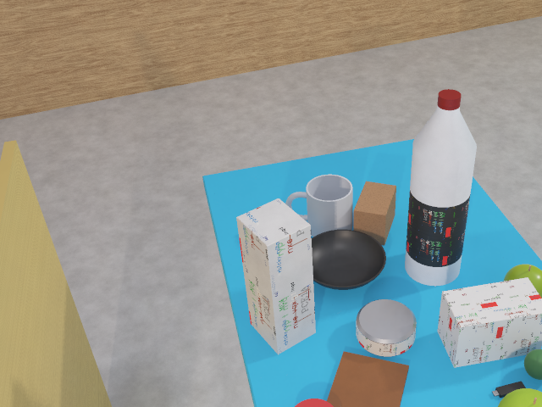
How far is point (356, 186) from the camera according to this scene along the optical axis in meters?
1.238

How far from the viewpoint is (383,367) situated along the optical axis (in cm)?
88.9

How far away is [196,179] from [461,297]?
168.0 cm

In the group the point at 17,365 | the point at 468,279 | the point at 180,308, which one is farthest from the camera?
the point at 180,308

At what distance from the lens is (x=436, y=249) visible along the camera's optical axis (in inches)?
38.16

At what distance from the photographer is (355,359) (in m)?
0.903

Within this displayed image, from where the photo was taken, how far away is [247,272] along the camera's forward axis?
90.4 cm

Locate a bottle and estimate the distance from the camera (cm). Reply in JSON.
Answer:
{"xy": [439, 193], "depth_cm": 90.8}

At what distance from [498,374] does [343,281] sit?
0.274 m

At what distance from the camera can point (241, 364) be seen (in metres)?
1.746

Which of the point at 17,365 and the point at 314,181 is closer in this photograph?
the point at 17,365

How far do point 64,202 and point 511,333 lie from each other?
1878 mm

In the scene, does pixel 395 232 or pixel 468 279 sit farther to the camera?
pixel 395 232

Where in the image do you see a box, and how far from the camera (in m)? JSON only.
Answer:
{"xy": [278, 274], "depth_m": 0.845}

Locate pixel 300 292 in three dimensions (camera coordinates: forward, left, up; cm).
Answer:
(89.0, -4.0, -12.2)

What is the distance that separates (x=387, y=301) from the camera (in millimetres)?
948

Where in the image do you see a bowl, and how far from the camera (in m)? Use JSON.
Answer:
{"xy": [346, 259], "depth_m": 1.073}

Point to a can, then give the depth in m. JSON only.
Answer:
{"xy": [385, 327], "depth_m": 0.908}

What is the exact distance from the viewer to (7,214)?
1.047 metres

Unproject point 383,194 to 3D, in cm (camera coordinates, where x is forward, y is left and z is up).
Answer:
(110.3, -19.0, 1.5)

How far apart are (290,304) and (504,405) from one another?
29.8 centimetres
